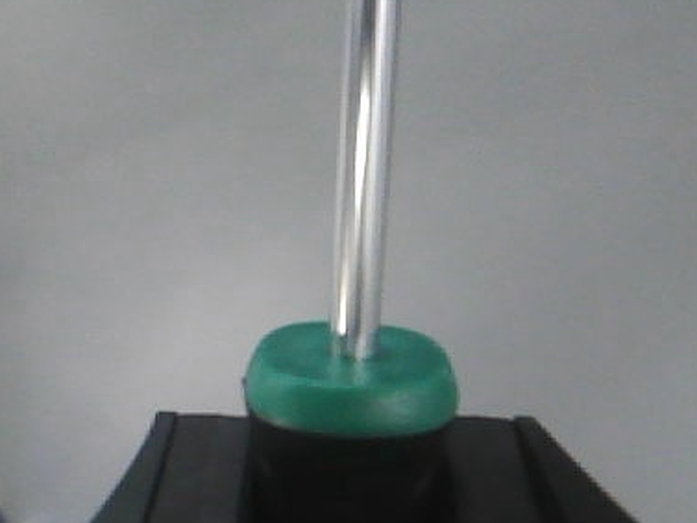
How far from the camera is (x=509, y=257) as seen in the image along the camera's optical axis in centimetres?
144.6

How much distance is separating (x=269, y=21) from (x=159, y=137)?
338 millimetres

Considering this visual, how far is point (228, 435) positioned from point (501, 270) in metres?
1.35

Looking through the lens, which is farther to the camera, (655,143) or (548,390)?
(655,143)

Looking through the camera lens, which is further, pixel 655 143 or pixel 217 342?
pixel 655 143

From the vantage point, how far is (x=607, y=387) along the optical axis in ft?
4.36

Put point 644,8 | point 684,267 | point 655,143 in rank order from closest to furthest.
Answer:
1. point 684,267
2. point 655,143
3. point 644,8

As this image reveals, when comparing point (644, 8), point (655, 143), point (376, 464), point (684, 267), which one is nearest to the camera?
point (376, 464)

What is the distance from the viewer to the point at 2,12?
67.83 inches

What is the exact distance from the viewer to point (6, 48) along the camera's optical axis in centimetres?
167.5

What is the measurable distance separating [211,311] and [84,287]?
0.657ft

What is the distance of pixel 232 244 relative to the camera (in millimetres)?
1456

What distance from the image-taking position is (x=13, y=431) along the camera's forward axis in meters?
1.28

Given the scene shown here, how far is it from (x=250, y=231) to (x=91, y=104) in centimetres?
39.6

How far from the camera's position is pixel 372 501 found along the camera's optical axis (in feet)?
0.33

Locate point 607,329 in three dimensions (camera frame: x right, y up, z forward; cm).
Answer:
(38.8, -10.2, 138.1)

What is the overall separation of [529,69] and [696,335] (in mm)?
580

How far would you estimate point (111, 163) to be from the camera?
5.044ft

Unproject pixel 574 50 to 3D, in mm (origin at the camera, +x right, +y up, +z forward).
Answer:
(421, 394, 1706)

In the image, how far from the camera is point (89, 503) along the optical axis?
122.6cm

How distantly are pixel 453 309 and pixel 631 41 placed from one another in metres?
0.70

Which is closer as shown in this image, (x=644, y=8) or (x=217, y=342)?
(x=217, y=342)

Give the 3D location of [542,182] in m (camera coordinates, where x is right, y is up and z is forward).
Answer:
(0.325, 0.134, 1.533)
